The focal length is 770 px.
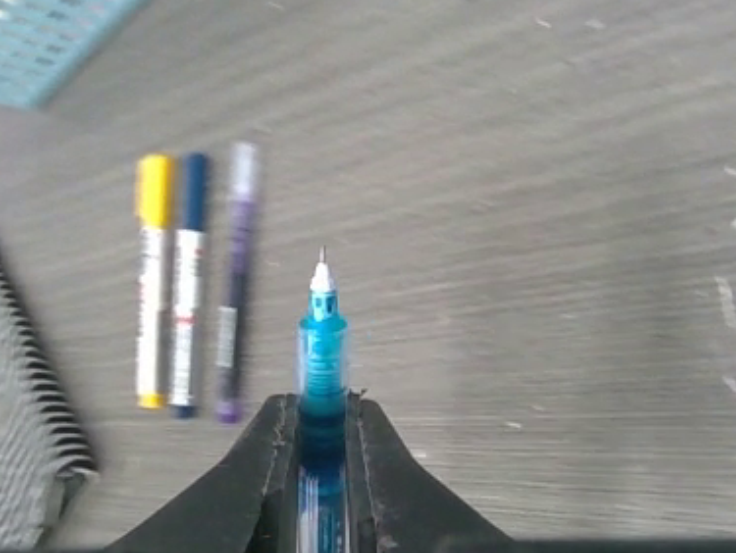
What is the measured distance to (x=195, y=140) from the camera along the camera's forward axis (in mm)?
426

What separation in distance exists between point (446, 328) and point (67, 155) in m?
0.321

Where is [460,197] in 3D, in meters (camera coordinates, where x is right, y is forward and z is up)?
(0.037, 0.315, 0.032)

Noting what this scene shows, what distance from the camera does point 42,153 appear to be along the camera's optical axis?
53.3 cm

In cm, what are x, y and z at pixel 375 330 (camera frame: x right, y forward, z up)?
(0.3, 33.3, -2.4)

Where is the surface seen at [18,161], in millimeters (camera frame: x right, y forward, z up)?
(-254, 553, 84)

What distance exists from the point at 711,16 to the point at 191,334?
27.4 cm

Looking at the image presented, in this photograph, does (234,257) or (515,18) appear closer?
(515,18)

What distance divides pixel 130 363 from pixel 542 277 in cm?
26.0

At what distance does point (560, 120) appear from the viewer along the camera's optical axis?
0.291 metres

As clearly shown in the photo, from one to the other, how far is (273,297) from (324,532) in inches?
9.17

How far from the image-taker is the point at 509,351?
29.3cm

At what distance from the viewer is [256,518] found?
3.35 inches

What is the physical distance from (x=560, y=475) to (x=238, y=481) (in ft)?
0.665

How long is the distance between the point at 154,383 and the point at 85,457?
7.6 cm

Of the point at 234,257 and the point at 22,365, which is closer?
the point at 234,257

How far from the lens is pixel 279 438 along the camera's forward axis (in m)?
0.116

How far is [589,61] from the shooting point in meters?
0.287

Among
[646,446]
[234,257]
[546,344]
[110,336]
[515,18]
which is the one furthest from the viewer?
[110,336]

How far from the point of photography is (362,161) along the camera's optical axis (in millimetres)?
349

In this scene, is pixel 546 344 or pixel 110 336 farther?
pixel 110 336

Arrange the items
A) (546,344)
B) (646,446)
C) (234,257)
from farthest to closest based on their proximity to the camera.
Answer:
(234,257), (546,344), (646,446)

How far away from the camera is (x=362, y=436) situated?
0.116m
